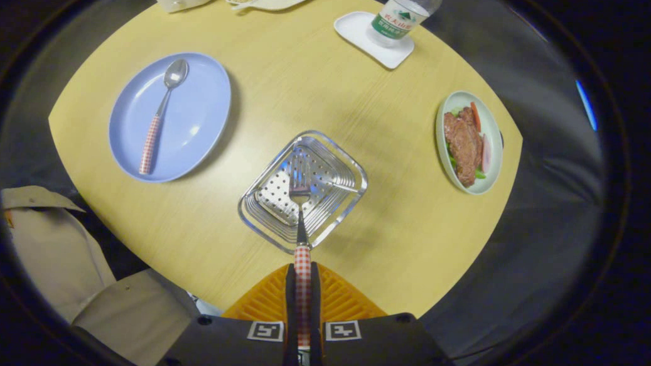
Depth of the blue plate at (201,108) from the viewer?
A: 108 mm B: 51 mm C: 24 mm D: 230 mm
D

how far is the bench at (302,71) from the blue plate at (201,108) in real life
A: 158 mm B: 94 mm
A

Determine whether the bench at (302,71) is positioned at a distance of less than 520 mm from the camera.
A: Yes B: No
A

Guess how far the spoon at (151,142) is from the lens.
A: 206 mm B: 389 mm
A

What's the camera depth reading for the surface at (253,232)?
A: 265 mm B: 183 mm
A

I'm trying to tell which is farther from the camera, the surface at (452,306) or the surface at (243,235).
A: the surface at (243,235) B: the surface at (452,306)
B

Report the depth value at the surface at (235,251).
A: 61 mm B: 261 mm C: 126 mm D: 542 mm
B

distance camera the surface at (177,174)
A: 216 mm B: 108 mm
A

